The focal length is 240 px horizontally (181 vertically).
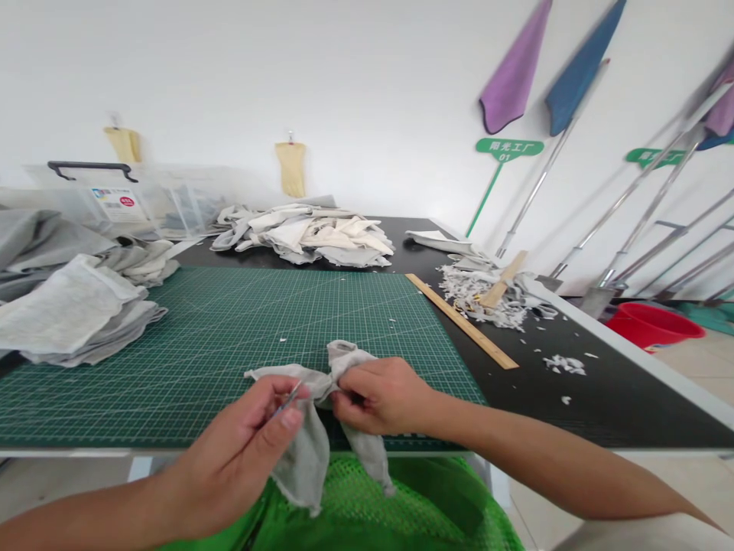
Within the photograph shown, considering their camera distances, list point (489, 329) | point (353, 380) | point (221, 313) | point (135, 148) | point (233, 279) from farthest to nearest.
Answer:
point (135, 148), point (233, 279), point (489, 329), point (221, 313), point (353, 380)

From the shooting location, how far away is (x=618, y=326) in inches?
66.96

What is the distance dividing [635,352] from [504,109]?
121.5 centimetres

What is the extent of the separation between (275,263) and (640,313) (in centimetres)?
233.3

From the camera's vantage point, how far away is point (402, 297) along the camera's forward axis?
1.745 ft

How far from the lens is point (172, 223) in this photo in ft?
2.75

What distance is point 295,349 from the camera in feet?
1.18

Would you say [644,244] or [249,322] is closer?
[249,322]

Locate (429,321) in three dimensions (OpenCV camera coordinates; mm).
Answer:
(117, 115, 461)

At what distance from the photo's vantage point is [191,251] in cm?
91.1

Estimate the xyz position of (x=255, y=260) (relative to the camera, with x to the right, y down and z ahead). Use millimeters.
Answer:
(-363, -63, 732)

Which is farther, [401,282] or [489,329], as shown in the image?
[401,282]

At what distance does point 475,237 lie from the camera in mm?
1443

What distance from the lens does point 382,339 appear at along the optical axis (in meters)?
0.40

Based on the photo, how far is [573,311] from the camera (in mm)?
575

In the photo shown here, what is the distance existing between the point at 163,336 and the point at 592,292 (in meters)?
2.12

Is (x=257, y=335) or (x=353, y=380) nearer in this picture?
(x=353, y=380)

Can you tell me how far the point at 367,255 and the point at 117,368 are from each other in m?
0.56

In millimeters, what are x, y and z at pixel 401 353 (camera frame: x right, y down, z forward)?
(52, 162, 378)

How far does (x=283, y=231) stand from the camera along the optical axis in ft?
2.19

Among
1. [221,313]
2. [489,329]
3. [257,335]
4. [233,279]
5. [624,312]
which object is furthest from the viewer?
[624,312]

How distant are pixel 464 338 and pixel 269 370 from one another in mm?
322

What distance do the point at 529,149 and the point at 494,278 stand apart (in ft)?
3.51
